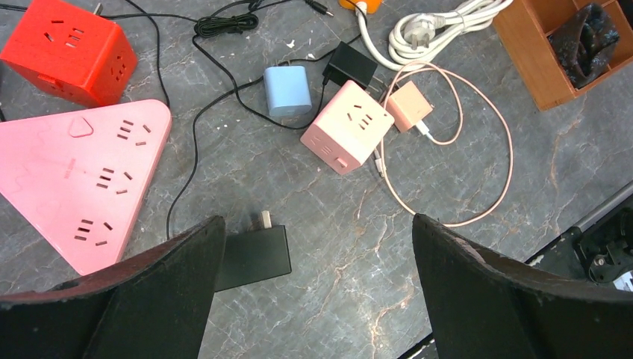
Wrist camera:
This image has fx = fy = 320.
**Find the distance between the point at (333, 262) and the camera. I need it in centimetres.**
Depth: 32.9 centimetres.

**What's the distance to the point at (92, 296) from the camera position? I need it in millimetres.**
It's 63 millimetres away.

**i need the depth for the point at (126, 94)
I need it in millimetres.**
I'd say 297 millimetres.

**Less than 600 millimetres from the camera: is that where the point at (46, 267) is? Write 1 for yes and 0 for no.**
1

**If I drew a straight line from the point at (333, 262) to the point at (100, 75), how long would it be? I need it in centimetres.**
Close to 25.9 centimetres.

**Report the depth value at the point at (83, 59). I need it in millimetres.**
Roughly 238 millimetres.

